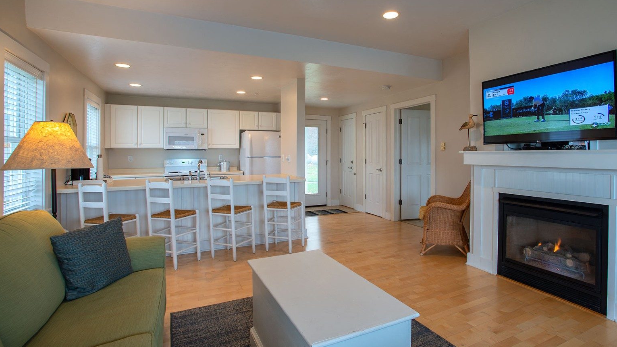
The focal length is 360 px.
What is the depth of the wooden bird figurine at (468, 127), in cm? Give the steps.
Edges: (469, 114), (468, 151)
True span ≈ 37.6 cm
Span in the image = sqrt((469 - 468)^2 + (151 - 114)^2) = 37 px
Depth = focal length * true span / span in the image = 360 * 37.6 / 37 = 365.8 cm
